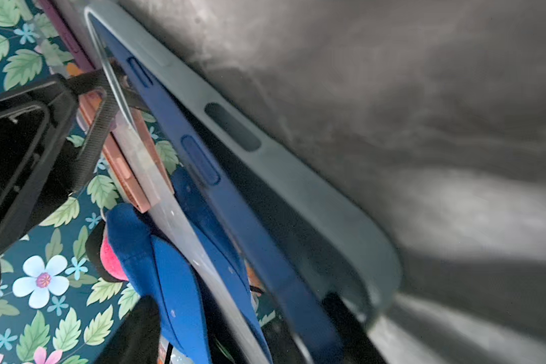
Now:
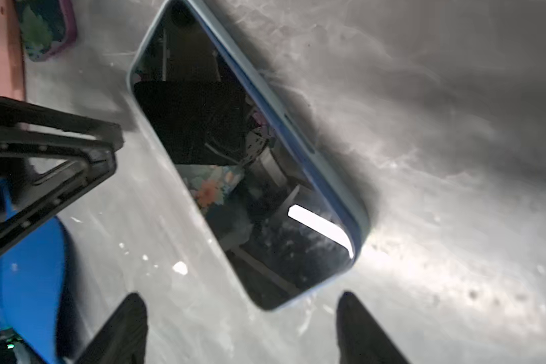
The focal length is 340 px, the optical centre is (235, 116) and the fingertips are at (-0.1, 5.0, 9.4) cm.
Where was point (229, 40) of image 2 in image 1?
[145, 41]
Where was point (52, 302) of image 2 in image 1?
[203, 340]
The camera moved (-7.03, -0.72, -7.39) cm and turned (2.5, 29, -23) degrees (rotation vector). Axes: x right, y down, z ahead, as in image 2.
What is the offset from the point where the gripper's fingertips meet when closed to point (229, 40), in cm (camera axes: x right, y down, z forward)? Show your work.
Same point in image 1: (145, 41)
Lens distortion: small
With the camera's turn undone = (145, 41) rotated by (-2.5, -29, 23) degrees = (-30, -41)
Parallax in x = -30 - 229 = -259 px
Pixels from centre = -30 - 235 = -265 px
Depth = (focal length * move right - pixels from centre * move ahead) / parallax = (340 * (-7.03) - (-265) * (-7.39)) / (-259) = (-2390.2 - 1958.35) / (-259) = -4348.55 / (-259) = 16.8 cm
Right of the camera ~ -0.3 cm
Down from the camera ~ -3.5 cm
From the fingertips = (right, down, depth) - fingertips = (-0.3, -3.5, 16.8) - (-0.1, 5.0, 9.4) = (-0.2, -8.5, 7.4) cm
Between the fingers? no
